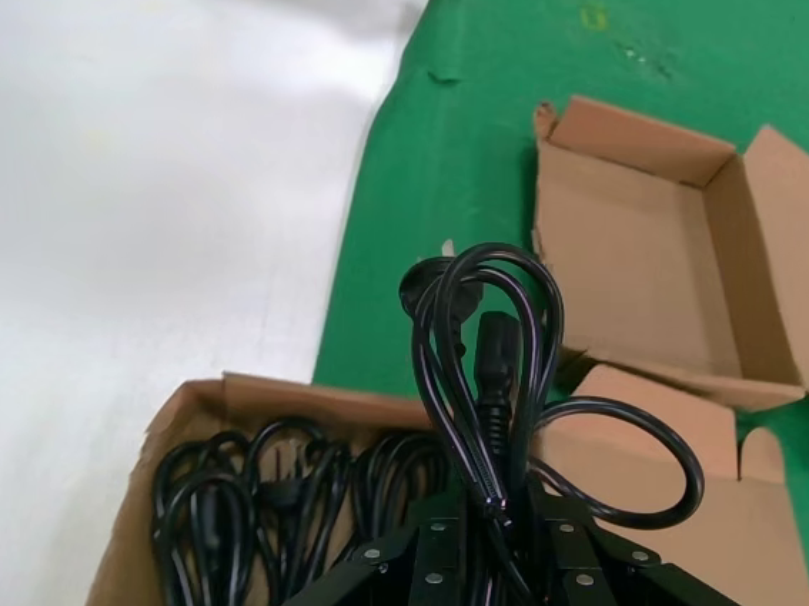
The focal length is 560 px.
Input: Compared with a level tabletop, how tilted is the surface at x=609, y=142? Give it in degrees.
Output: Approximately 82 deg.
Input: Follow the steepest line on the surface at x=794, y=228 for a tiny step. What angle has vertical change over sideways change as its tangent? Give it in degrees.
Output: Approximately 17 deg.
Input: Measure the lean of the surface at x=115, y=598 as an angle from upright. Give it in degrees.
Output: Approximately 30 deg.
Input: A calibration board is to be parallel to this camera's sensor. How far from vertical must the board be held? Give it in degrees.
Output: Approximately 61 deg.
